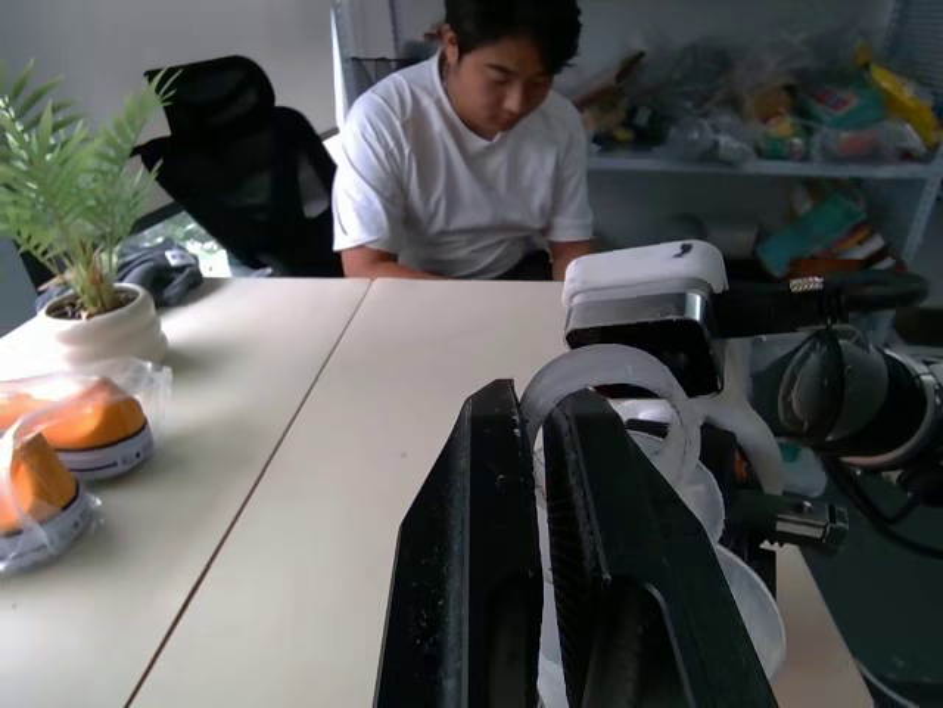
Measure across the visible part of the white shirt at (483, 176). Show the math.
Actual size ≈ 46.6 cm
Endpoints: (342, 142), (586, 202)
Apparent size = √((586 − 342)² + (202 − 142)²) = 251 px
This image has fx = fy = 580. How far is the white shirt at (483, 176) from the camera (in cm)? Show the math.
Depth = focal length × actual size / apparent size = 580 × 46.6 / 251 = 107.7 cm
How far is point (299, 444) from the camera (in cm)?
45.9
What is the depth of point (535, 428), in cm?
9.4
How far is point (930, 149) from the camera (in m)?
1.376
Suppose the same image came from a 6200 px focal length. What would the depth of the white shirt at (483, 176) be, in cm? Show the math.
Depth = focal length × actual size / apparent size = 6200 × 46.6 / 251 = 1151.1 cm
